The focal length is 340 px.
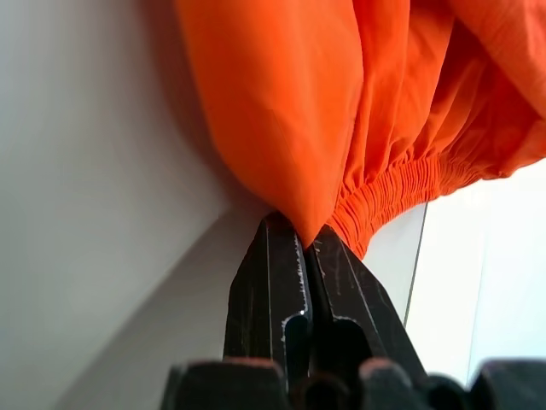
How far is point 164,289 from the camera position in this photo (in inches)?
3.13

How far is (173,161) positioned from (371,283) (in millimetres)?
50

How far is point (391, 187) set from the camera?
129mm

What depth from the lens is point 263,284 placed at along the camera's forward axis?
62 millimetres

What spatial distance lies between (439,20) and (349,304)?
113 millimetres

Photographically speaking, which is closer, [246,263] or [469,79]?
[246,263]

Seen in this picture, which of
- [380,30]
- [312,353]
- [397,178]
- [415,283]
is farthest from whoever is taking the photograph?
[415,283]

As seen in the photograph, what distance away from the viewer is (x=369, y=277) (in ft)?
0.219

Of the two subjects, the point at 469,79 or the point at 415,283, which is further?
the point at 415,283

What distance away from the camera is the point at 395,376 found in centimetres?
5.1

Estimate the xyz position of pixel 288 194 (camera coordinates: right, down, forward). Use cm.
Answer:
(0.4, -0.2, 7.1)

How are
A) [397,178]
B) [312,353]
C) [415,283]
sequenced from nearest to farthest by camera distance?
1. [312,353]
2. [397,178]
3. [415,283]

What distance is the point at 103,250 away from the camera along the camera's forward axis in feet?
0.231

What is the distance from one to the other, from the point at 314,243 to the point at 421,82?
8.7 cm

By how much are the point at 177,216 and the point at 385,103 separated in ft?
0.234

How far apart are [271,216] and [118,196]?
0.033 meters

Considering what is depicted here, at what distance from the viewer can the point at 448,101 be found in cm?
13.8

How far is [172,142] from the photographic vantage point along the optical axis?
77 mm

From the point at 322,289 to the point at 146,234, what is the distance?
0.134ft

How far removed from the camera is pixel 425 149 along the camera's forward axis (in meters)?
0.138

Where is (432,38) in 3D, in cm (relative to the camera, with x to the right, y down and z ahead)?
(5.9, -5.9, 11.9)

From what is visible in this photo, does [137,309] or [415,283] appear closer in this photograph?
[137,309]

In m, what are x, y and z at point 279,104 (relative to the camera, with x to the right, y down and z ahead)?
(0.002, -0.019, 0.065)
